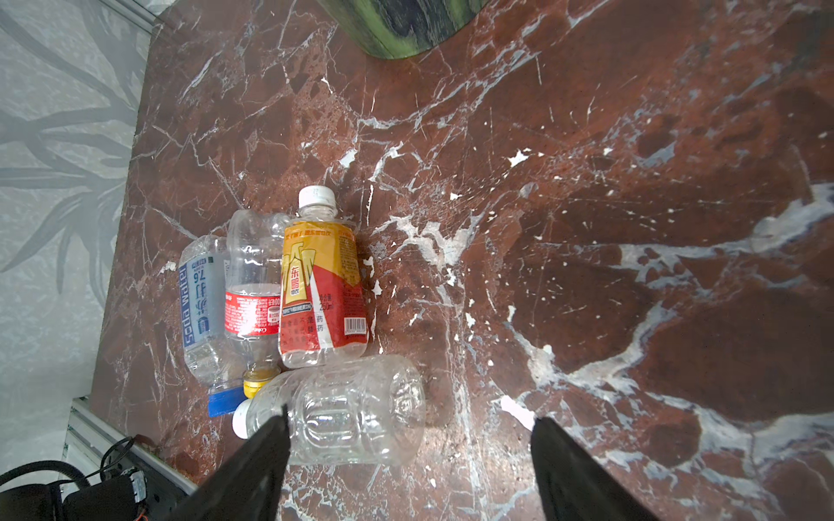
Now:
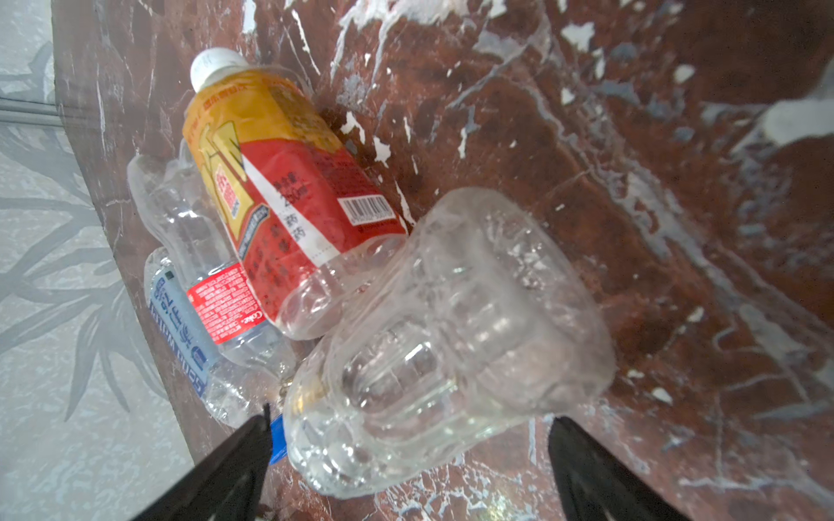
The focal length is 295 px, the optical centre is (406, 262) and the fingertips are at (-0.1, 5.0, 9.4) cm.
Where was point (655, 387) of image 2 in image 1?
[432, 478]
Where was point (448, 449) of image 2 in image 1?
[333, 459]
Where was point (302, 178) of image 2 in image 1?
[333, 300]
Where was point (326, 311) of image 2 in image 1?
[312, 365]
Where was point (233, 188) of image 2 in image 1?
[299, 282]
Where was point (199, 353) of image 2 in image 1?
[205, 322]
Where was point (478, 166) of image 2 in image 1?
[414, 334]
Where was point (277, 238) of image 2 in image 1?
[309, 323]
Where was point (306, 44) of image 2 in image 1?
[369, 206]
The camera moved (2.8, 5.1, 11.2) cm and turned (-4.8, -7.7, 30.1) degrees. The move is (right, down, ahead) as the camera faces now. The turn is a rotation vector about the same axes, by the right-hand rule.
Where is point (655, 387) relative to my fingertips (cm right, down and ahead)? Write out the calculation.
Same point in image 1: (432, 478)
Lens distortion: small, but non-square pixels can throw off triangulation
Depth ≈ 9.6 cm
Right of the camera ≈ 8.1 cm
Down from the camera ≈ 3.8 cm
From the fingertips = (right, down, depth) − fingertips = (8.1, 3.8, 9.6) − (-0.1, 5.0, 9.4) = (8.2, -1.2, 0.2) cm
Would closing now pinch that exact spot? no
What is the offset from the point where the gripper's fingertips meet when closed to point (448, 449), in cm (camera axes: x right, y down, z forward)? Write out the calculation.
Same point in image 1: (333, 459)
Lens distortion: small, but non-square pixels can throw off triangulation
Depth ≈ 8.1 cm
Right of the camera ≈ 1.1 cm
Down from the camera ≈ 4.8 cm
From the fingertips = (right, down, depth) − fingertips = (1.1, 4.8, 8.1) − (-0.1, 5.0, 9.4) = (1.2, -0.2, -1.3) cm
Would closing now pinch that exact spot? yes
